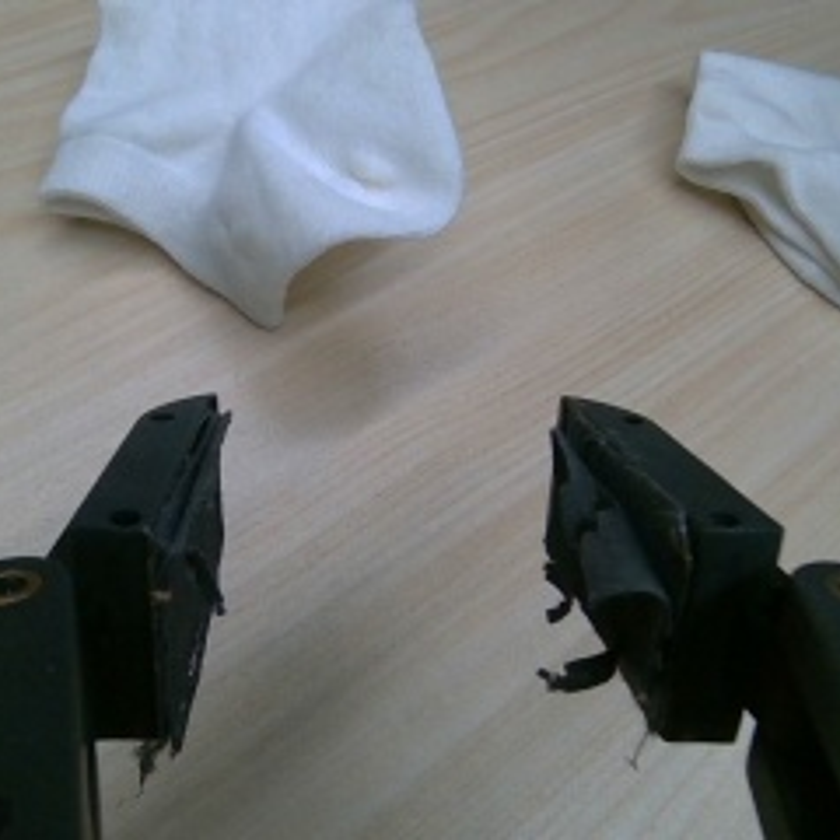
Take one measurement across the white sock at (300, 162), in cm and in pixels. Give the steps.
Physical span: about 8.7 cm
Edge pixels: (54, 162), (460, 162)
Apparent span = 460 - 54 = 406 px
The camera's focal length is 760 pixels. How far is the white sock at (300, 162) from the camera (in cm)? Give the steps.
Distance from the camera = focal length * physical span / apparent span = 760 * 8.7 / 406 = 16.3 cm
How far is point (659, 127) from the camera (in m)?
0.238
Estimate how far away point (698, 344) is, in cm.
18.9
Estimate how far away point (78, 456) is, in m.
0.146
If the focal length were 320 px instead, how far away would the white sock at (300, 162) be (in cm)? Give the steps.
Distance from the camera = focal length * physical span / apparent span = 320 * 8.7 / 406 = 6.9 cm
